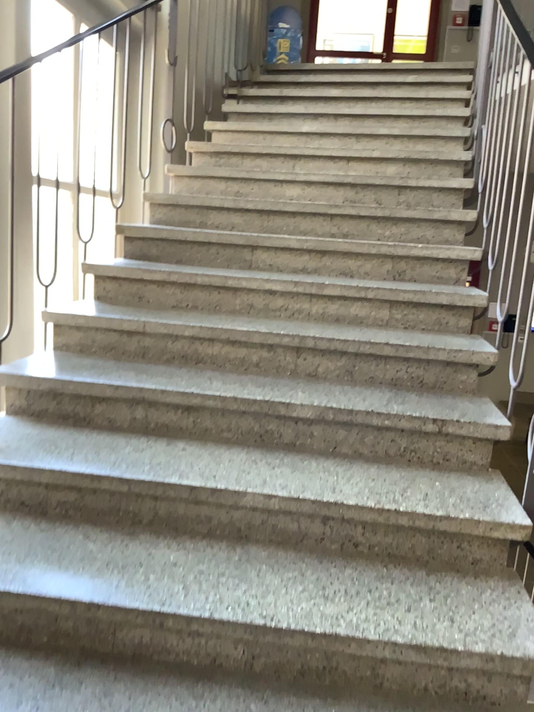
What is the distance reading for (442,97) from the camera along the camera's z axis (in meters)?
3.89

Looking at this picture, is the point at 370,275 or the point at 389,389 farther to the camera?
the point at 370,275

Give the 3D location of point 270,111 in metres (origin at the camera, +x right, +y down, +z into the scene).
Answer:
(0.03, -1.58, 3.98)

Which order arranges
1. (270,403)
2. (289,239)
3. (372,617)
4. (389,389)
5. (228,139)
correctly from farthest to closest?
(228,139), (289,239), (389,389), (270,403), (372,617)

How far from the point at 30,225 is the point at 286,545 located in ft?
4.77

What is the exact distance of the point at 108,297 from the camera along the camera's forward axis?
246 cm

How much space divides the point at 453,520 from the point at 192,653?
27.8 inches

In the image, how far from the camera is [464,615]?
1.34 m

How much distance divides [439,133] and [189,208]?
1533mm

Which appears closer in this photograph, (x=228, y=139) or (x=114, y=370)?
(x=114, y=370)

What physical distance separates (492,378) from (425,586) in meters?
0.84

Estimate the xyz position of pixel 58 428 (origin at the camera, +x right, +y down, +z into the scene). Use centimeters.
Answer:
(-66, 26, 190)

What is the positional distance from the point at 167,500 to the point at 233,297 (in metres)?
1.00

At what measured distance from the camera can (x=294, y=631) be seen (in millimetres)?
1307

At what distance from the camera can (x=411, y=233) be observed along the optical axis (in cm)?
269

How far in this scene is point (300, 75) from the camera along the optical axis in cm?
439

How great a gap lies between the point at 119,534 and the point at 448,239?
74.2 inches

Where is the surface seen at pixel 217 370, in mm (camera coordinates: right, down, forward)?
(-175, 78, 2131)

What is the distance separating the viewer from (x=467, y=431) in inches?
68.8

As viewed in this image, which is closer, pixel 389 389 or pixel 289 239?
pixel 389 389

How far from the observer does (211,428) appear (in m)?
1.87

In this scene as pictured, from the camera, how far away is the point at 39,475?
1655mm

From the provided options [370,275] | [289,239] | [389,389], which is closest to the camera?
[389,389]
